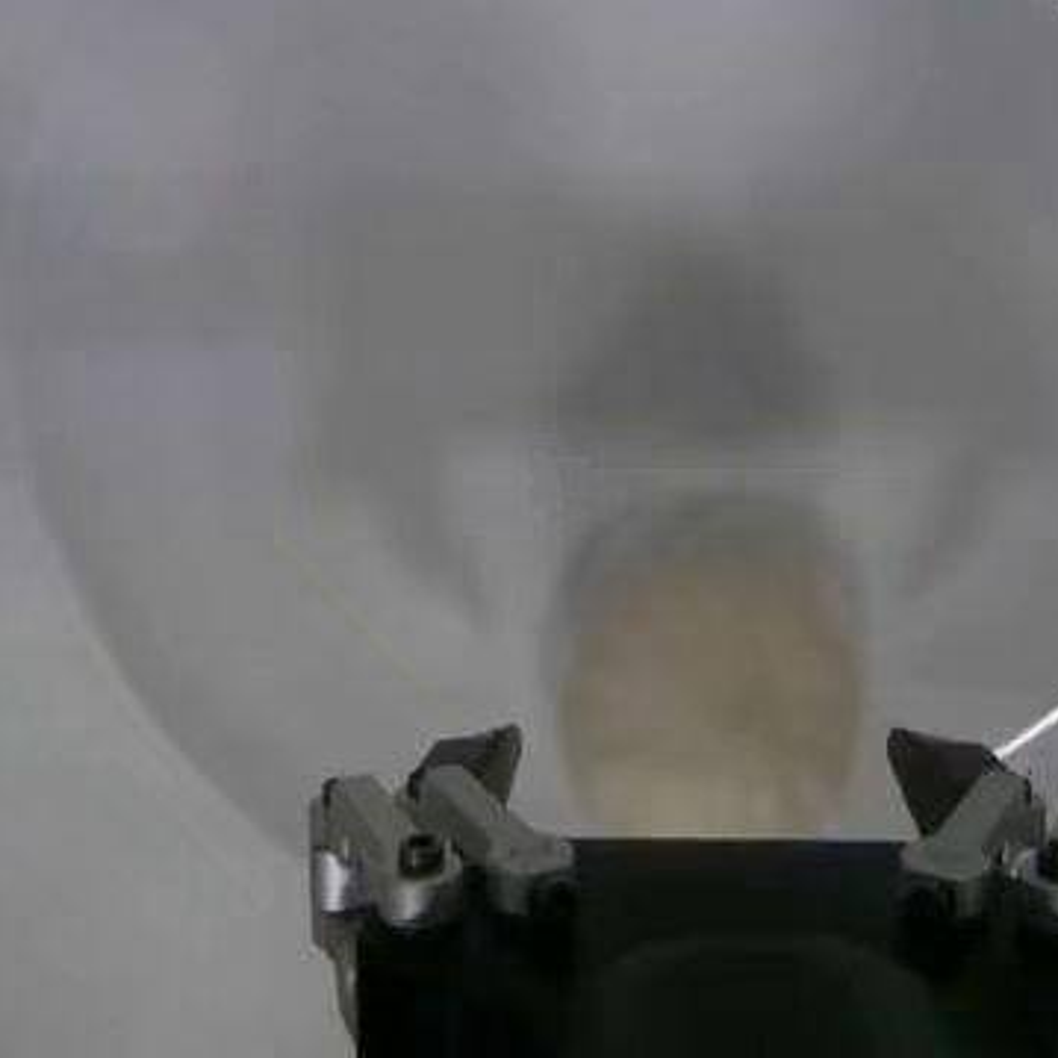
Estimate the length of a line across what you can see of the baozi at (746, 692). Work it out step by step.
True size ~ 8.5 cm
Opposite edges: (558, 692), (859, 692)
Apparent size = 859 - 558 = 301 px
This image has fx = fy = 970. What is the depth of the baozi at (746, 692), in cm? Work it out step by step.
Depth = focal length * true size / apparent size = 970 * 8.5 / 301 = 27.4 cm
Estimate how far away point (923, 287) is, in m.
0.267
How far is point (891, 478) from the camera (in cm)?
27.1
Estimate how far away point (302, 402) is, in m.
0.252
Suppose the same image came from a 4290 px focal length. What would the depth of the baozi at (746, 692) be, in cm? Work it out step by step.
Depth = focal length * true size / apparent size = 4290 * 8.5 / 301 = 121.1 cm
